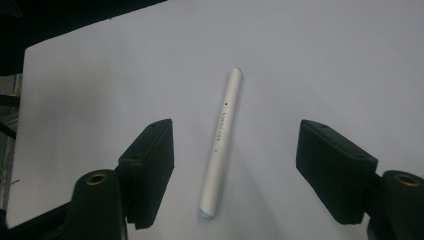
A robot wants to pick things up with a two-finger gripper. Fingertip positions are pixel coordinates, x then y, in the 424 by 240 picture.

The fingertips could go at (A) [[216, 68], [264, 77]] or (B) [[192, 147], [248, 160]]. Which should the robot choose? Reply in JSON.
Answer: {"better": "B", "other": "off_balance"}

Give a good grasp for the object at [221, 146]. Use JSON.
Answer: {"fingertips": [[206, 129], [242, 135]]}

